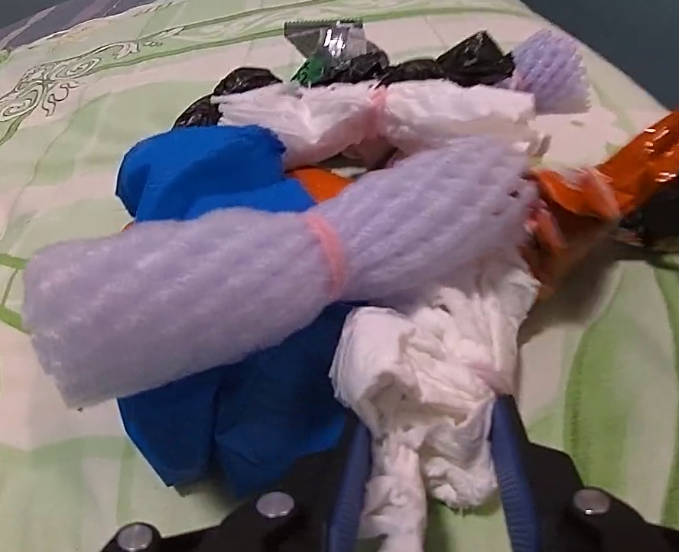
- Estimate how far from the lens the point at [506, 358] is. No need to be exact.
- Estimated at 12 cm.
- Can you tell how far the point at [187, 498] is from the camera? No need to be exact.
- That's 13 cm.
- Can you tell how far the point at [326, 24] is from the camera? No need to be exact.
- Looks like 29 cm.
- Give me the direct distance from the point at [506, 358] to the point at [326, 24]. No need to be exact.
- 27 cm
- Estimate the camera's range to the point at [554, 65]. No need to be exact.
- About 25 cm.
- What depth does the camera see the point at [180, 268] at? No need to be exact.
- 9 cm or so.
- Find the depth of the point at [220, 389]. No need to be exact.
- 12 cm.
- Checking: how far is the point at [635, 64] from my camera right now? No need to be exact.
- It's roughly 75 cm from the lens.
